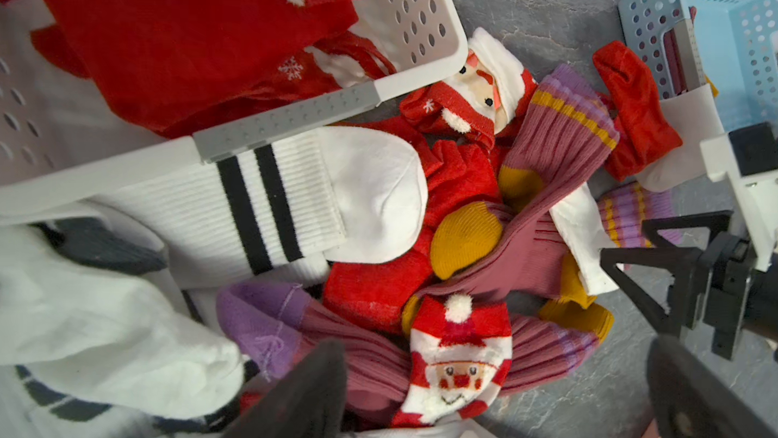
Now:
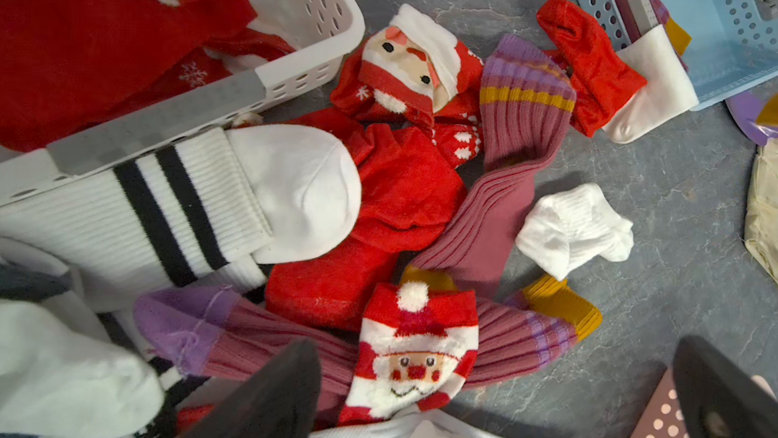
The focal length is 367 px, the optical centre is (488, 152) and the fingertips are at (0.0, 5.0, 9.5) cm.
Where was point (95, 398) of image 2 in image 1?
[183, 378]
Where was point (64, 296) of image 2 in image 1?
[161, 273]
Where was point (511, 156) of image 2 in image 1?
[554, 180]
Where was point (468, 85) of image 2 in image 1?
[524, 109]
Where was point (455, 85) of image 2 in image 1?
[514, 109]
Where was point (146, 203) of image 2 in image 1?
[237, 189]
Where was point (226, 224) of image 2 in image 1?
[307, 219]
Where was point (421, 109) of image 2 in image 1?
[483, 131]
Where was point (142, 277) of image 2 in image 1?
[226, 261]
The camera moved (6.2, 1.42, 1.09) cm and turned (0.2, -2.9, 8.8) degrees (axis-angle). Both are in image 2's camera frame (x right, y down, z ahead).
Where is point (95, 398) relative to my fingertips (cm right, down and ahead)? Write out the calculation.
Same point in image 1: (183, 378)
Lens distortion: small
Corrected for the turn = (183, 378) rotated by (-0.2, 2.9, -8.8) degrees = (249, 413)
Shift in x = 249 - 95 = 154 px
Pixels from centre = 249 - 488 = -239 px
Depth = (focal length × move right - pixels from centre × move ahead) / shift = (367 × 6.2 - (-239) × 1.09) / 154 = (2275.4 - (-260.51)) / 154 = 2535.91 / 154 = 16.5 cm
Right of the camera ≈ -17.7 cm
Down from the camera ≈ 10.4 cm
From the fingertips = (right, down, depth) - fingertips = (-17.7, 10.4, 16.5) - (0.0, 5.0, 9.5) = (-17.7, 5.4, 7.0) cm
Between the fingers? no
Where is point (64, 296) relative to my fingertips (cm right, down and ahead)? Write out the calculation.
Same point in image 1: (161, 273)
Lens distortion: small
Corrected for the turn = (161, 273) rotated by (-0.2, 2.9, -8.8) degrees = (214, 315)
Shift in x = 214 - 64 = 150 px
Pixels from centre = 214 - 488 = -274 px
Depth = (focal length × move right - pixels from centre × move ahead) / shift = (367 × 6.2 - (-274) × 1.09) / 150 = (2275.4 - (-298.66)) / 150 = 2574.06 / 150 = 17.2 cm
Right of the camera ≈ -19.9 cm
Down from the camera ≈ 6.3 cm
From the fingertips = (right, down, depth) - fingertips = (-19.9, 6.3, 17.2) - (0.0, 5.0, 9.5) = (-19.9, 1.3, 7.7) cm
Between the fingers? no
